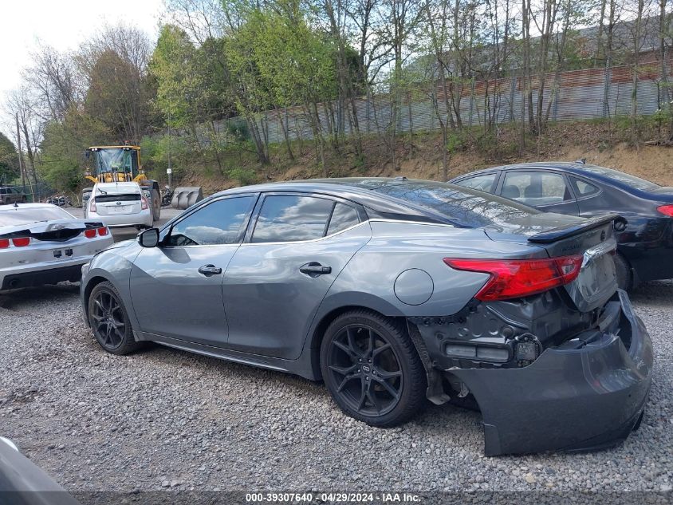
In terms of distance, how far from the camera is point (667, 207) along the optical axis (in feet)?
19.8

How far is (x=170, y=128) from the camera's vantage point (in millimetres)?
35476

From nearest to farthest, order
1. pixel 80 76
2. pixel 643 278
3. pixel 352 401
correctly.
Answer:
1. pixel 352 401
2. pixel 643 278
3. pixel 80 76

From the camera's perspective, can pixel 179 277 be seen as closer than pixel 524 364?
No

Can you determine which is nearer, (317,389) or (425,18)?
(317,389)

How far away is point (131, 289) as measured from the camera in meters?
4.97

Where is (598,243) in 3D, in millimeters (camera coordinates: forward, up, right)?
(3421, 54, 1604)

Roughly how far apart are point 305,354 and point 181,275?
137 centimetres

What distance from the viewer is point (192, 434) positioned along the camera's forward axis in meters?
3.64

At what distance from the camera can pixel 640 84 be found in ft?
59.1

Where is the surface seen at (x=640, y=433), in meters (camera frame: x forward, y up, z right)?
(3.31, -1.07, 1.80)

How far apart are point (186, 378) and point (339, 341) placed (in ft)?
5.50

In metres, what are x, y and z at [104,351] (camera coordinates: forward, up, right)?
(5.38, -0.95, -2.23)

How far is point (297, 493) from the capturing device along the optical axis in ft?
9.61

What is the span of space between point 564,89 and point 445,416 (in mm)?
19086

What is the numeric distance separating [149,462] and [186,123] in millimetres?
32446

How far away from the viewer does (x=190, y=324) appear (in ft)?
14.8

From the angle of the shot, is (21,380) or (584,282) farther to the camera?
(21,380)

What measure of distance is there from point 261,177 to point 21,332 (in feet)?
81.3

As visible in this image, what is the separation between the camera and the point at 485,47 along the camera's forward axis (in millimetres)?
19481

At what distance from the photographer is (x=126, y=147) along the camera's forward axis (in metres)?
24.6

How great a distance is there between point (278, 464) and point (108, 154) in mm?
24166

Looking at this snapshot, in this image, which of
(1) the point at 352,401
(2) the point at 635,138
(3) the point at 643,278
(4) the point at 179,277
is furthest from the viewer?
(2) the point at 635,138
